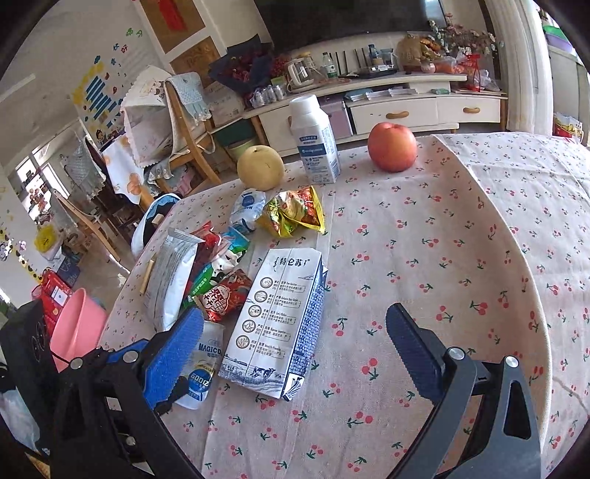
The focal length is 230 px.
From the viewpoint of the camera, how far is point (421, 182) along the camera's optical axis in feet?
0.88

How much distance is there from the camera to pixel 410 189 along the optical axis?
267 mm

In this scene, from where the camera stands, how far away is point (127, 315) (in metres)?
0.29

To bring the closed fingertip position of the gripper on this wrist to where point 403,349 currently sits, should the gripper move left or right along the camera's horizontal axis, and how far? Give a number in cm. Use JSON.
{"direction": "right", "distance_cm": 4.6}

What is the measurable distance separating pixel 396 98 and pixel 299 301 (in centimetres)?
136.3

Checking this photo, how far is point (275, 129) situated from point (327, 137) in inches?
46.02

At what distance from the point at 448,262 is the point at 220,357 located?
23.8 cm

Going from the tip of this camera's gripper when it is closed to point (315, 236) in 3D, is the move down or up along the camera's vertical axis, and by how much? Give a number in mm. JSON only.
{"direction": "up", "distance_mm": 45}

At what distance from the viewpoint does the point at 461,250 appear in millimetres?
183

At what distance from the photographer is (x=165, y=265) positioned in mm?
251

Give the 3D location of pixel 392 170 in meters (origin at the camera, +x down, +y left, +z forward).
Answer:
(-0.109, -0.140, 0.301)

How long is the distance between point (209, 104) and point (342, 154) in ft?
4.63

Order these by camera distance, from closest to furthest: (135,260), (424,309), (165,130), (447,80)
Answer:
(424,309) < (135,260) < (447,80) < (165,130)

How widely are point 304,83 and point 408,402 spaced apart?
4.797 ft

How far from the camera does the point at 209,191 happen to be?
1.610ft

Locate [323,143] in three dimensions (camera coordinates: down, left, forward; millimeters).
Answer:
(-140, -37, 291)

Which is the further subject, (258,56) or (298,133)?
(258,56)

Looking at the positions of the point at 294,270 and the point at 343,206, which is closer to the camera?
the point at 294,270

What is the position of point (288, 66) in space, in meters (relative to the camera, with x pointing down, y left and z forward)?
(-1.051, 0.051, 1.038)

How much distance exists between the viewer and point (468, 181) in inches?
8.66

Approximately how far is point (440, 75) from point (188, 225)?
4.870ft

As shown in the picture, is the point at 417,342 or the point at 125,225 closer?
the point at 417,342

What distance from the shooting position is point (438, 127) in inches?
42.57

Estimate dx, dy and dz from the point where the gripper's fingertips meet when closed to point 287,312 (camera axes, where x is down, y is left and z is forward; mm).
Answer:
(18, 8, 46)

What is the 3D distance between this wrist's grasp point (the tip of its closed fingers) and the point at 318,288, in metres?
0.06

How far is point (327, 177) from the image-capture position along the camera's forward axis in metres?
0.33

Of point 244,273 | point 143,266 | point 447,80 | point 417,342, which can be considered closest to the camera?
point 417,342
